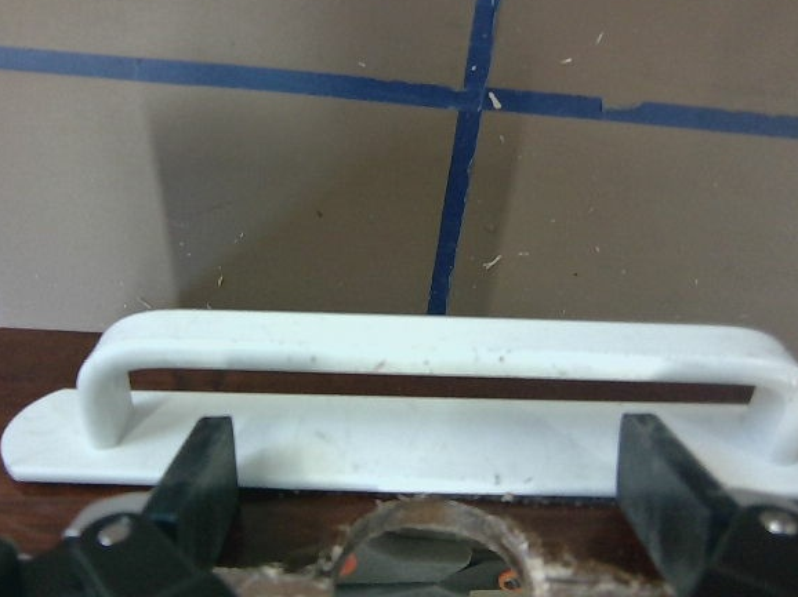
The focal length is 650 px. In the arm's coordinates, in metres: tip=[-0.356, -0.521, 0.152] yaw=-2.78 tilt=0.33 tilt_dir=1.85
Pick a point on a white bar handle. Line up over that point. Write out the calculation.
White bar handle: at (436, 350)
Going straight down, the gripper lands at: (418, 179)
Gap right in the image ≈ 0.002 m
Gap up in the image ≈ 0.025 m (measured parallel to the ground, though from here the point appears below the landing spot)
Image right, in the arm's axes = (cos(yaw), sin(yaw)) = (cos(-2.78), sin(-2.78)) = (-0.935, -0.354)
Image up, in the arm's axes = (-sin(yaw), cos(yaw)) = (0.354, -0.935)
Move = gap right × image right + gap up × image up = 0.002 × (-0.935, -0.354) + 0.025 × (0.354, -0.935) = (0.007, -0.024) m
Target = tip + move = (-0.356, -0.521) + (0.007, -0.024) = (-0.349, -0.545) m
Length of the move = √(0.007² + (-0.024)²) = 0.025 m
Already lined up (within 0.02 m)? 0.025 ≥ 0.02, so no
